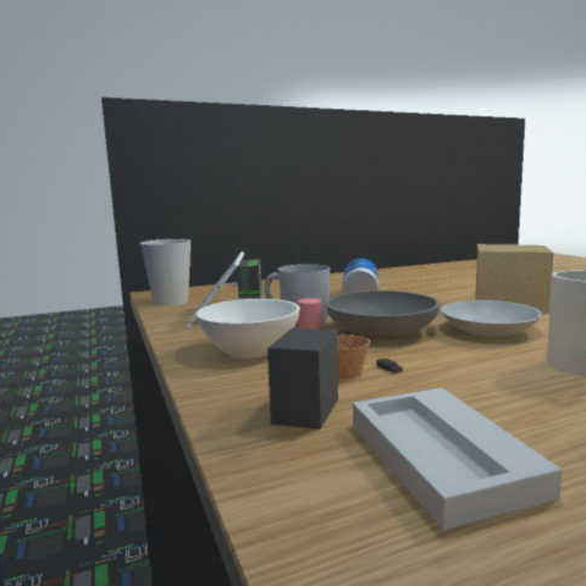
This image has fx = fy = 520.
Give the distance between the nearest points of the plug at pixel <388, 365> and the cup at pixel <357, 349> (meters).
0.022
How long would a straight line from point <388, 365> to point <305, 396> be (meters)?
0.162
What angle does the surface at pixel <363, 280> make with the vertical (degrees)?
0
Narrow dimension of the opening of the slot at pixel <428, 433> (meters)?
0.045
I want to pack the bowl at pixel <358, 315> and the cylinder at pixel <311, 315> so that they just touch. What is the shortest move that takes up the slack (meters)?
0.007
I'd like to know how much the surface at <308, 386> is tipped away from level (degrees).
90
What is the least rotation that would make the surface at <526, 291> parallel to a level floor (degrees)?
90
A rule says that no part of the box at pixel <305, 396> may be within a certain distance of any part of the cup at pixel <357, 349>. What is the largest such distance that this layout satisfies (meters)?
0.047
